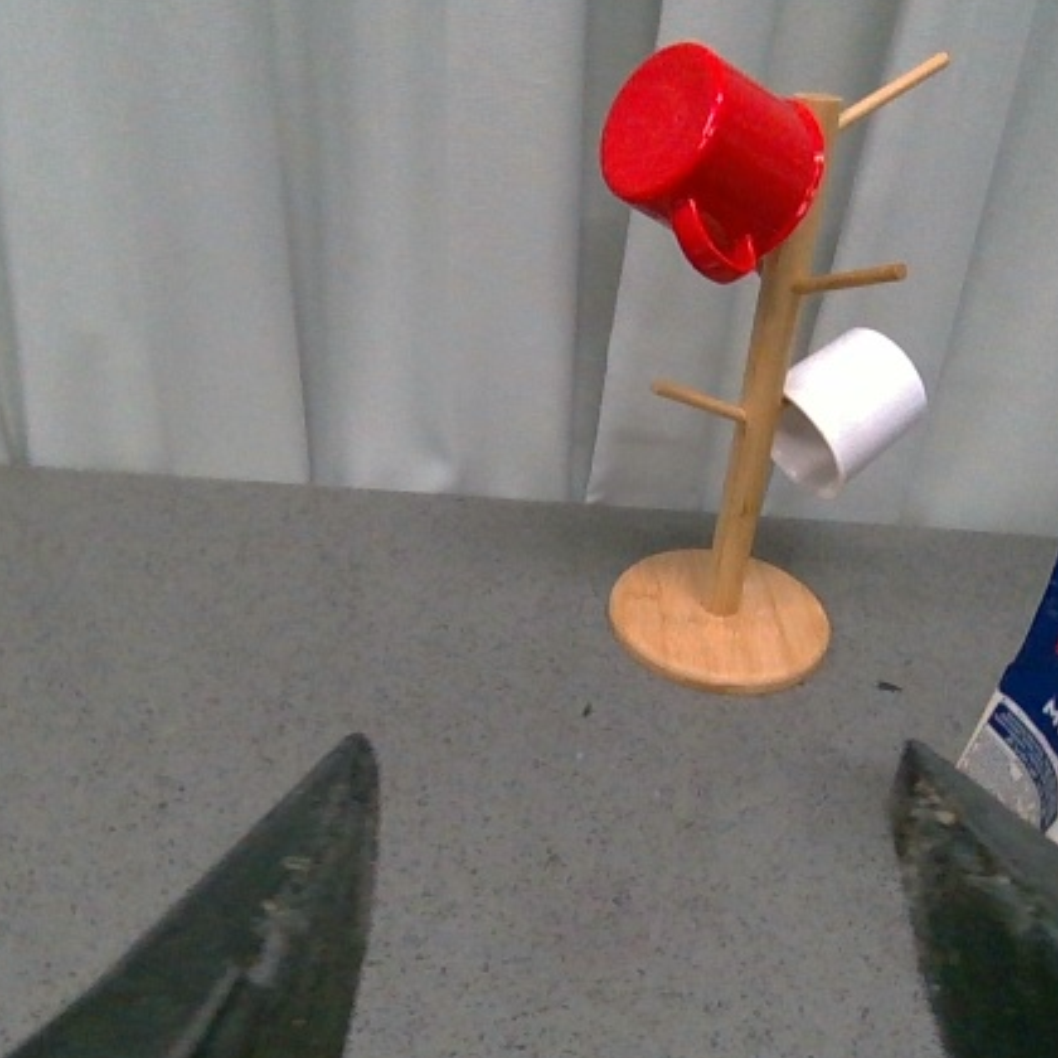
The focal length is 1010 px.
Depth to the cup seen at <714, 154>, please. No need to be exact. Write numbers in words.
Forty centimetres.

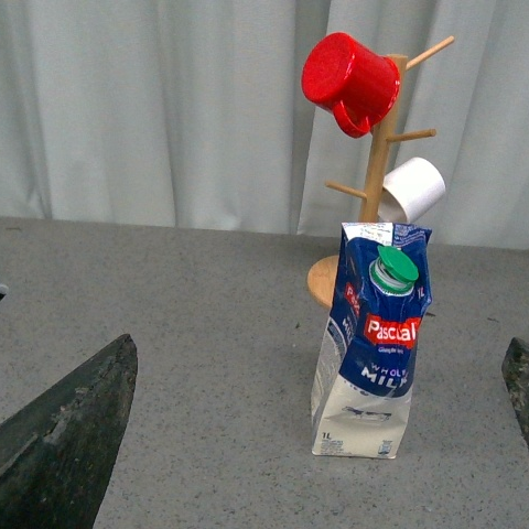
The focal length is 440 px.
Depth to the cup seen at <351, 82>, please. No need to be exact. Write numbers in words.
Thirty-nine centimetres.

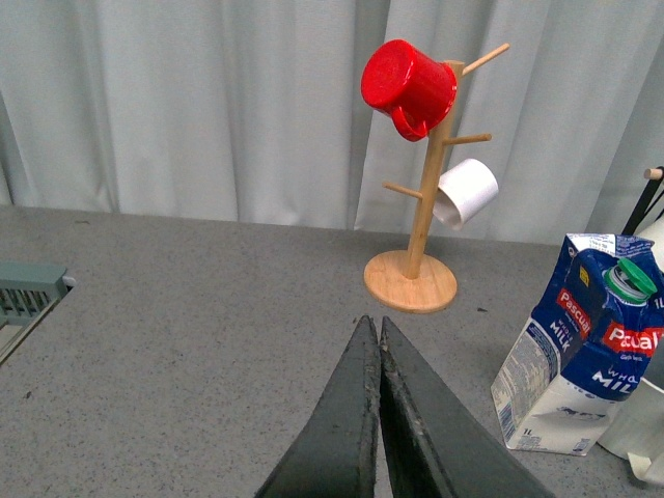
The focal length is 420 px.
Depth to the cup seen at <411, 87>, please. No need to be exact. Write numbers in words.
Thirty-eight centimetres.

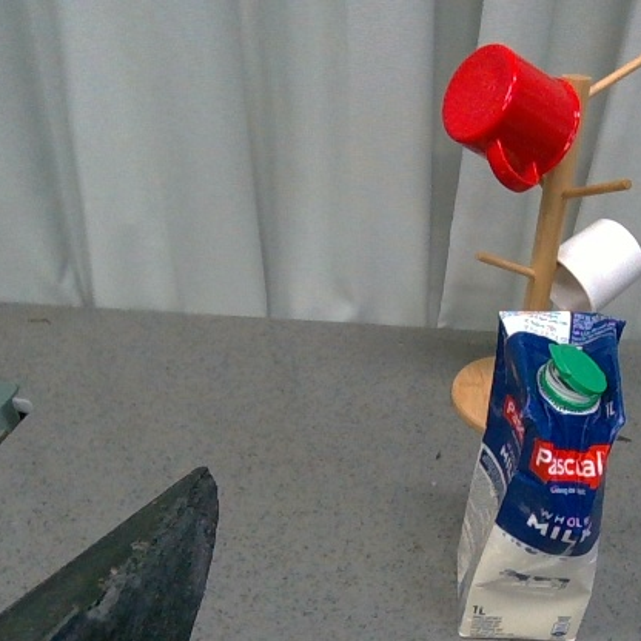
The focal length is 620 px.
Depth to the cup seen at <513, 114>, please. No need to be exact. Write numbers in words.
Thirty-nine centimetres.

